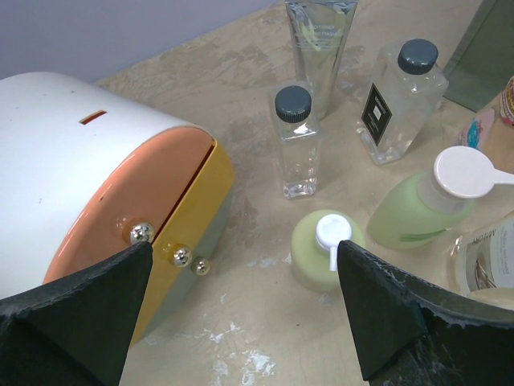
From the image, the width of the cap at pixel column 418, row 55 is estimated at 3.4 cm.
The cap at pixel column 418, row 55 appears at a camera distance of 30.4 cm.
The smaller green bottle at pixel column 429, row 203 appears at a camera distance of 28.7 cm.
